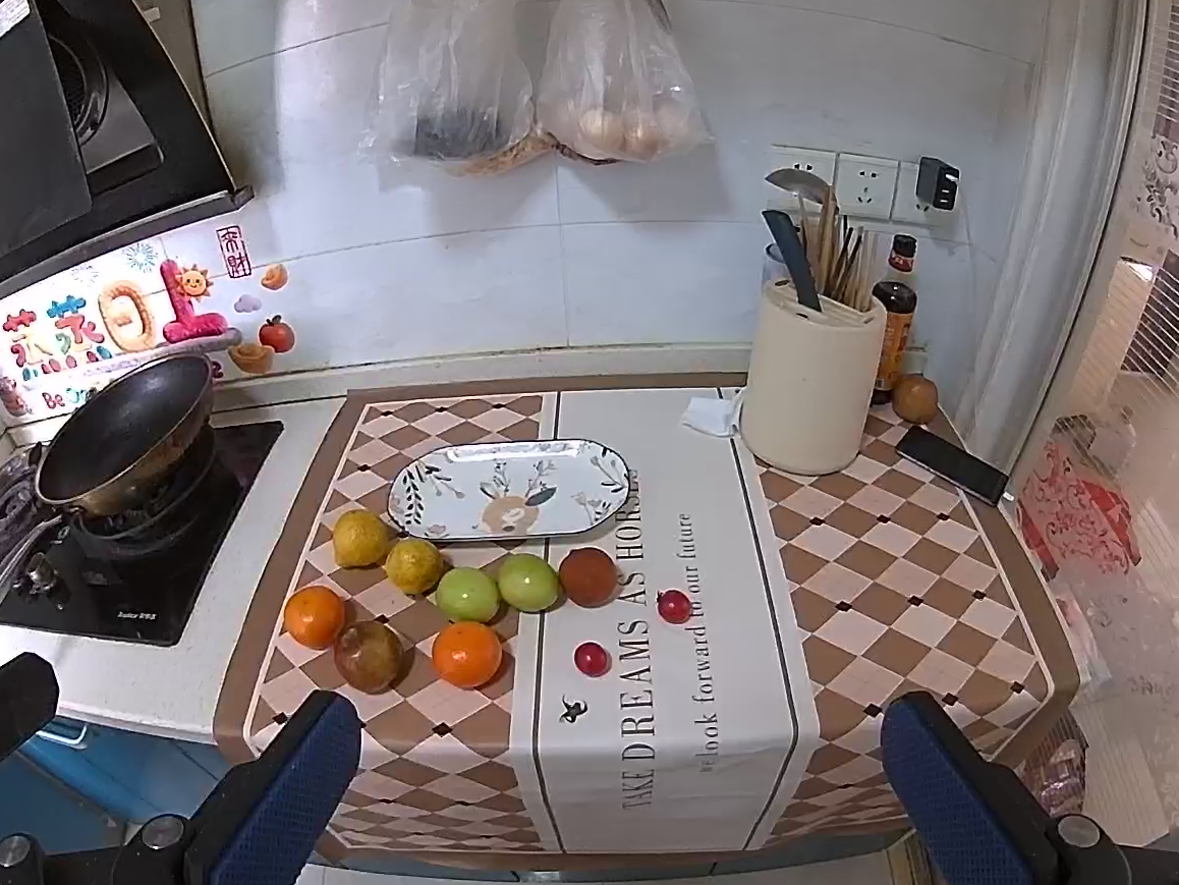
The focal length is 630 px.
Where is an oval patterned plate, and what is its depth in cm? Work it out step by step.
Position in the image: (511, 488)
Edges: (389, 498), (631, 484)
Apparent size = sqrt((631 - 389)**2 + (498 - 484)**2) = 242 px
Physical size ~ 28.3 cm
Depth = focal length * physical size / apparent size = 630 * 28.3 / 242 = 73.7 cm
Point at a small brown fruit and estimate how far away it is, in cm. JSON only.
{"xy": [914, 398], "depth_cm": 80.5}
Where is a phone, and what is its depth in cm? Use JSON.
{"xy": [950, 462], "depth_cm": 75.6}
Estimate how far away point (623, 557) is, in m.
0.67
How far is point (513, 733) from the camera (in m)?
0.52
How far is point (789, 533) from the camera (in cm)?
68.6
